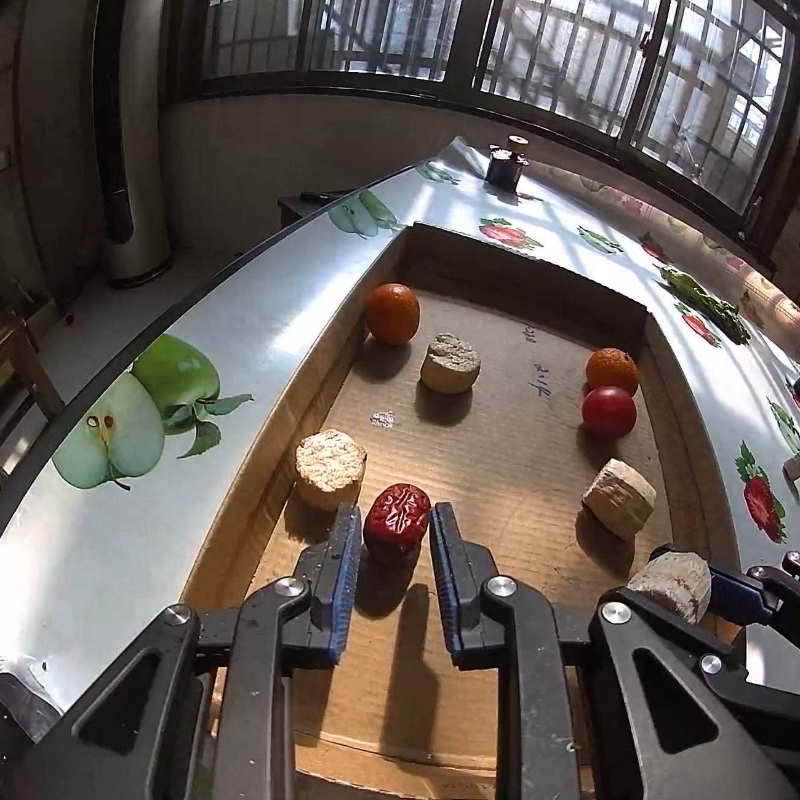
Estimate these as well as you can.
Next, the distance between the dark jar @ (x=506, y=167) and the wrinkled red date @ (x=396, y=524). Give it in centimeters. 60.3 centimeters or so.
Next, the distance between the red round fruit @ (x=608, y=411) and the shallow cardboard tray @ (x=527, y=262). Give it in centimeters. 13.3 centimeters or so.
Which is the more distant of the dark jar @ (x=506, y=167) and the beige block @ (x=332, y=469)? I think the dark jar.
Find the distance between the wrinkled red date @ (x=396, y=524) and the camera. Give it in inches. Roughly 4.6 inches.
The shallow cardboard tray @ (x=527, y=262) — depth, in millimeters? About 247 millimeters.
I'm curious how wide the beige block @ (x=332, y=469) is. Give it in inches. It measures about 1.0 inches.
